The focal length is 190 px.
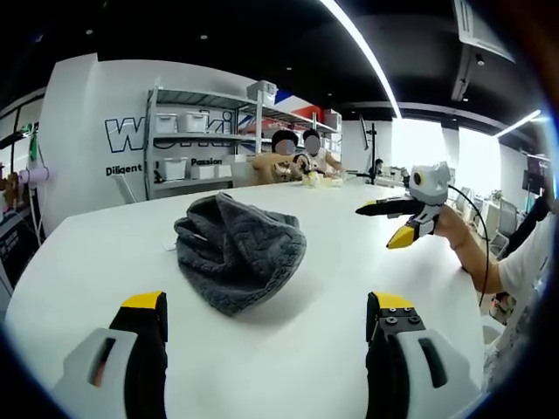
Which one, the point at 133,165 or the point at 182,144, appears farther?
the point at 182,144

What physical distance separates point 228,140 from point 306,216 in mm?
2226

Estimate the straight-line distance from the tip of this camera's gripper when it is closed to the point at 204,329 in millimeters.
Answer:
106

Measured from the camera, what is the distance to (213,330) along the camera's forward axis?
0.501 ft

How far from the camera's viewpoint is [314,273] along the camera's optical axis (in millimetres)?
265

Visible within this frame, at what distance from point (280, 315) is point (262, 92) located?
2575mm

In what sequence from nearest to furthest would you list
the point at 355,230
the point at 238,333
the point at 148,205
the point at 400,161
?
the point at 238,333 < the point at 355,230 < the point at 148,205 < the point at 400,161

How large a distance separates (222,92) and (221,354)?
2.871 metres

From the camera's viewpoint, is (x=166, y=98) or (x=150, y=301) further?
(x=166, y=98)

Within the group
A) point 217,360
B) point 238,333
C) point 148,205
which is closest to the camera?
point 217,360

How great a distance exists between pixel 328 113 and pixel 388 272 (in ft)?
14.308

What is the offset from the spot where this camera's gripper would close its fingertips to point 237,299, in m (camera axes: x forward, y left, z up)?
(0.052, 0.040, -0.043)

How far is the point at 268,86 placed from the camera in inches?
83.78

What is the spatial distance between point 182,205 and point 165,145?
1.817m

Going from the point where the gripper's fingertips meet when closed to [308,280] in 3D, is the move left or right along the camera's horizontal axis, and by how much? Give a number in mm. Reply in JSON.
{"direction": "right", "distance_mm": 46}

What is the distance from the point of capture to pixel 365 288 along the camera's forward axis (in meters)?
0.221

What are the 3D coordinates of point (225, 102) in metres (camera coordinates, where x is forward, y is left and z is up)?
(2.015, 0.666, 1.388)

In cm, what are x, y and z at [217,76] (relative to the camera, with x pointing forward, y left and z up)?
(203.6, 87.2, 193.2)

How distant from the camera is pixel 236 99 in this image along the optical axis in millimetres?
1874

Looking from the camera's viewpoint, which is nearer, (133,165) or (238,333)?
(238,333)

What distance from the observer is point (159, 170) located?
1806 mm

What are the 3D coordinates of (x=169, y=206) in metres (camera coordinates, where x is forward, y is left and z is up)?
(0.624, 0.417, 0.017)

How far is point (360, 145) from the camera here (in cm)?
405.4

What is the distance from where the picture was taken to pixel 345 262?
0.293m

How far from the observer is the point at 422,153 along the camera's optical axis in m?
3.056

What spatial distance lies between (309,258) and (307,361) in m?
0.196

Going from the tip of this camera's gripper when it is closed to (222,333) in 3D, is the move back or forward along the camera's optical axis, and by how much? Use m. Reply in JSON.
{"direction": "forward", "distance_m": 0.026}
